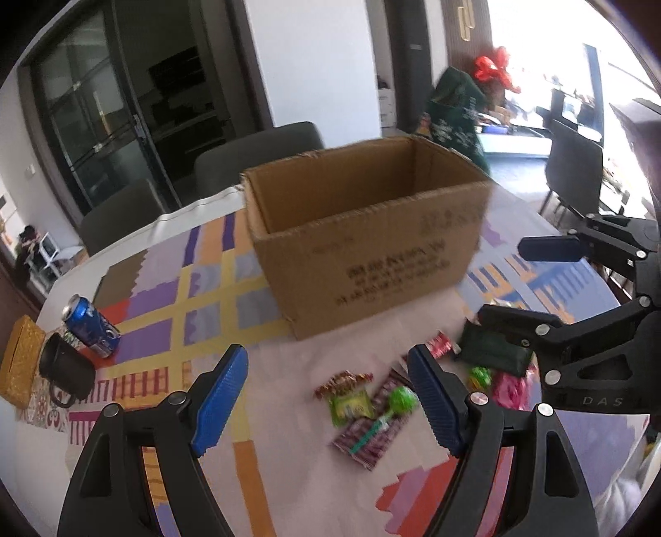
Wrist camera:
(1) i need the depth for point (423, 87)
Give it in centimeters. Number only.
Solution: 223.9
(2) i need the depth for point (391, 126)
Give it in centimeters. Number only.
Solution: 309.6
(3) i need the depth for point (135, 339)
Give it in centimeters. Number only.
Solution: 32.1
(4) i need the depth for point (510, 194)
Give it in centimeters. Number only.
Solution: 42.8
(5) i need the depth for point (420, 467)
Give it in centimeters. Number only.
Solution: 17.5
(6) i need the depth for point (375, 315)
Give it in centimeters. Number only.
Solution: 29.5
